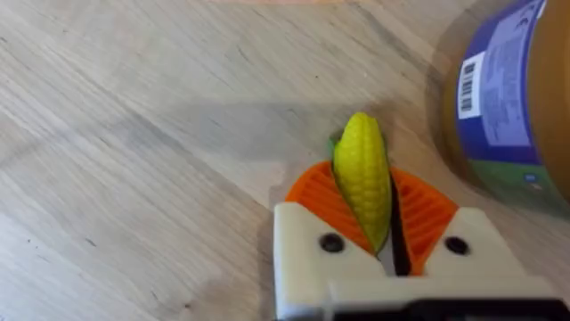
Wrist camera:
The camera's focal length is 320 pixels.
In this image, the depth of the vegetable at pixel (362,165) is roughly 19.1 centimeters.
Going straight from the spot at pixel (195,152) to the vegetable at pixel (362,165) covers 10.0 centimeters.
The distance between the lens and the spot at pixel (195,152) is 19.7 centimeters.
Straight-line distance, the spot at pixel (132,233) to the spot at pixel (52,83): 9.9 centimeters.
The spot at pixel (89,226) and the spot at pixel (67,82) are 8.5 centimeters apart.
